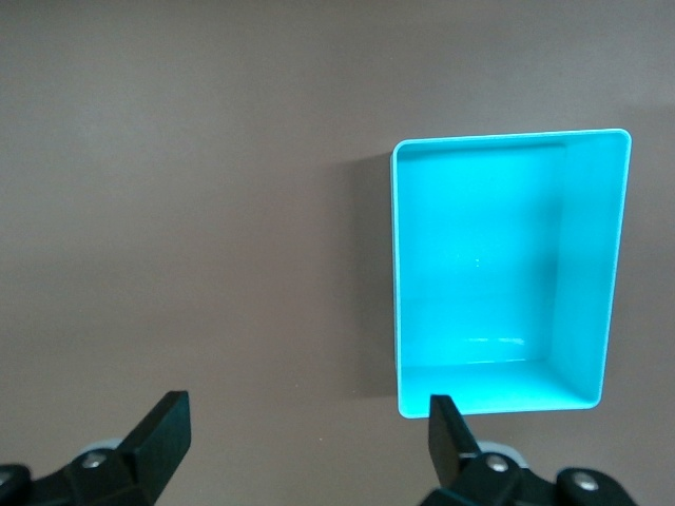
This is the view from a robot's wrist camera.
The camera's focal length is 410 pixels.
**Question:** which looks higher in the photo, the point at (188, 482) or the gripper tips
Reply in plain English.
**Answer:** The gripper tips are higher in the photo.

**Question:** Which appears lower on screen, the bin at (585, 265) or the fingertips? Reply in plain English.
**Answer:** The fingertips are lower in the camera image.

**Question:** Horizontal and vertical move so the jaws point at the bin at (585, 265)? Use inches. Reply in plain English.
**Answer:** The horizontal and vertical correction to target the bin at (585, 265) is 12.0 inches to the right and 0.4 inches up.

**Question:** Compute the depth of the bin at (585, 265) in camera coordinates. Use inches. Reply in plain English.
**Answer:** The photo places the bin at (585, 265) at a depth of 18.9 inches.

